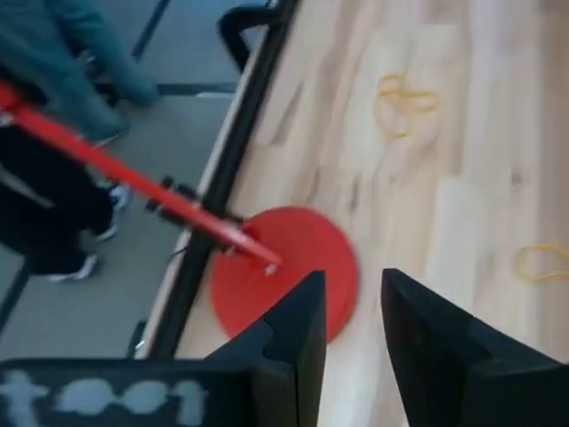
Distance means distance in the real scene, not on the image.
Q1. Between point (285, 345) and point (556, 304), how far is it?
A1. Approximately 0.33m

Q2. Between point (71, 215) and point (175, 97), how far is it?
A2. Approximately 0.72m

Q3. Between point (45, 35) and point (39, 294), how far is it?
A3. Approximately 0.95m

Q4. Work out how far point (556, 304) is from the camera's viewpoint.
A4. Approximately 0.30m

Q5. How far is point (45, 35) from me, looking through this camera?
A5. Approximately 1.44m

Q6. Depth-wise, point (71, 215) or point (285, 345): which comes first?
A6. Point (285, 345)

